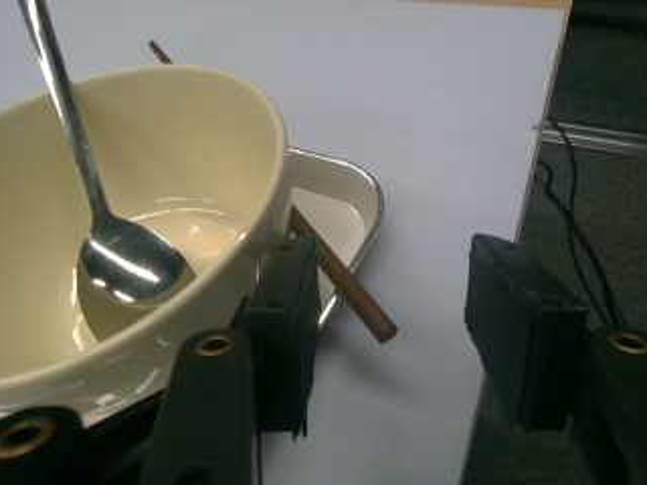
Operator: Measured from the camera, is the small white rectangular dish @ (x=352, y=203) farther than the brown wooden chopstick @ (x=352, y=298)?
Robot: yes
